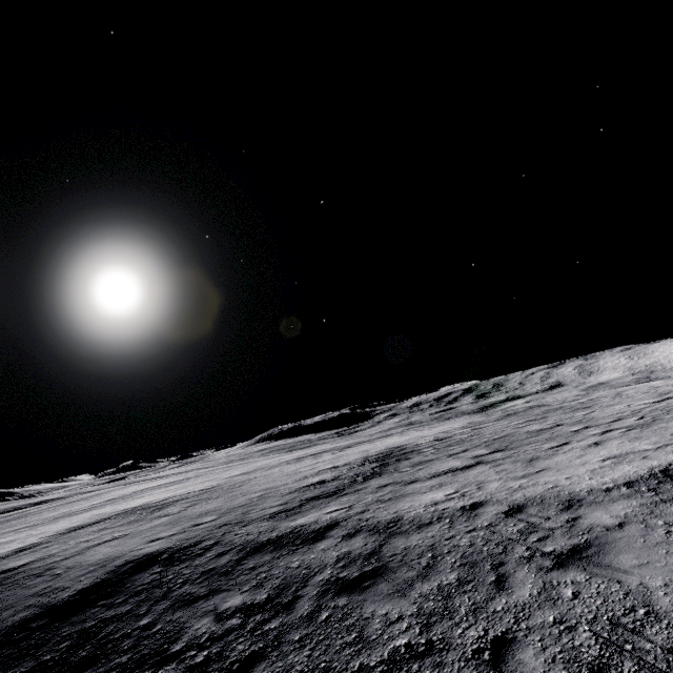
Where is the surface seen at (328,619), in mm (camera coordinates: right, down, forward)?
(-144, 5158, 6125)

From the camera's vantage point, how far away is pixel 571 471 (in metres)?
9.04

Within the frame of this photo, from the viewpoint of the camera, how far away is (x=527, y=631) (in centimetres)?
469

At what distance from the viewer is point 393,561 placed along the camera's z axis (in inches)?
286

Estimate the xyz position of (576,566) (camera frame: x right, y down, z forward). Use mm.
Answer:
(3964, 3790, 5551)

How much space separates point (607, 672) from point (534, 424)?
53.9 ft

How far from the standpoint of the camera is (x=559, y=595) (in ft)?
16.7

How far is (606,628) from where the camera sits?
14.3 ft

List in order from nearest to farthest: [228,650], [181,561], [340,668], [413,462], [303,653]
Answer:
[340,668] → [303,653] → [228,650] → [181,561] → [413,462]

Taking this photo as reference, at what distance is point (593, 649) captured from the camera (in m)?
4.16

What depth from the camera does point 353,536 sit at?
8805mm

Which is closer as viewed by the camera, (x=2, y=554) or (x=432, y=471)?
(x=432, y=471)

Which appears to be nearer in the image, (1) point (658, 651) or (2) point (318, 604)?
(1) point (658, 651)

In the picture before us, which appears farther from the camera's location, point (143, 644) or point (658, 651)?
point (143, 644)

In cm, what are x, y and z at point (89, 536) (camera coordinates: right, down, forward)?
(-1249, 1015, 1705)

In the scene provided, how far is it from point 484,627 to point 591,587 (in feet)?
5.68

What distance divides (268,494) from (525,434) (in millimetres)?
12667

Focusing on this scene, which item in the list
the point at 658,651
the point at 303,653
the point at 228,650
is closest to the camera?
the point at 658,651

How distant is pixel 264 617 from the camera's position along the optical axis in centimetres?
673

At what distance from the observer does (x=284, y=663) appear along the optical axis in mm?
5473

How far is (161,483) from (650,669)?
52.3 metres

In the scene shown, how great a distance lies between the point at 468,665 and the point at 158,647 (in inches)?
242

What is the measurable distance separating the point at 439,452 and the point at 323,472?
661cm
